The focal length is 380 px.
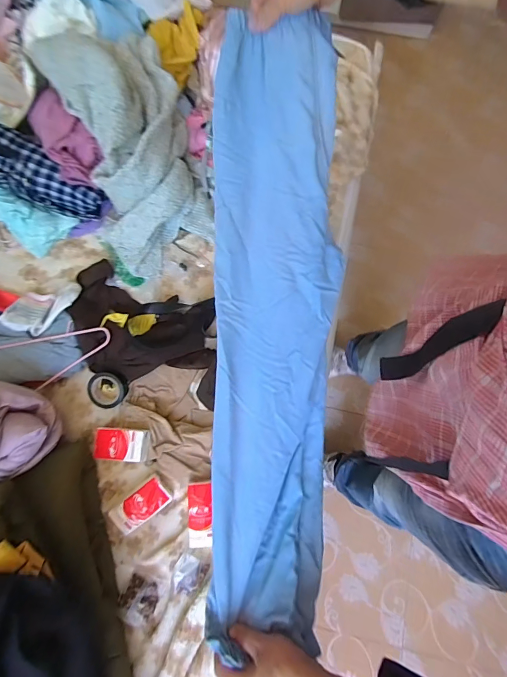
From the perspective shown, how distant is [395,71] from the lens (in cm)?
151.0

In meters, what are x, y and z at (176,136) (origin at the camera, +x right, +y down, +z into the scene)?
(-0.160, -0.416, 0.777)

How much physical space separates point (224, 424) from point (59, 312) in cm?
42.4

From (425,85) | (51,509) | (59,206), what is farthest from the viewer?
(425,85)

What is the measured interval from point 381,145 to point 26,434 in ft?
5.14

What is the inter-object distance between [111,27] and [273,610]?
1028mm

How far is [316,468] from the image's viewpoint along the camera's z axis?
21.07 inches

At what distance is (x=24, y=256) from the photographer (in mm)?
783

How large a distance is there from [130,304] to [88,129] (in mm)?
334

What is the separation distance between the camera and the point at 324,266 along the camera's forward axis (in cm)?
50.8

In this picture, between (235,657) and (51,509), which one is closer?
(235,657)

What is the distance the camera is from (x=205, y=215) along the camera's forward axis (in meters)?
0.79

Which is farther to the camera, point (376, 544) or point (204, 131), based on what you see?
point (376, 544)

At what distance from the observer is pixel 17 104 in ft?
2.50

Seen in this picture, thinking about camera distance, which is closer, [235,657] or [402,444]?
[235,657]

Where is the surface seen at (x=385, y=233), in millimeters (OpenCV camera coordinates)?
(493, -395, 1432)

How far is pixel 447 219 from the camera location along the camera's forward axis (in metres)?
1.48

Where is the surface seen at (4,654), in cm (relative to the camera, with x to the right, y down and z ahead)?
(-27.2, 34.4, 41.7)

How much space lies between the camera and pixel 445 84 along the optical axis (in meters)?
1.53

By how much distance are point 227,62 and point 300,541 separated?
0.61 metres

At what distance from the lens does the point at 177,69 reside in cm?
79.0

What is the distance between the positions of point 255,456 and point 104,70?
670mm

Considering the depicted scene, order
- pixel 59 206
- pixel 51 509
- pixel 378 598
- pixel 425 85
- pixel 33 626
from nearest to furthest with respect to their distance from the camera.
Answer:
pixel 33 626, pixel 51 509, pixel 59 206, pixel 378 598, pixel 425 85
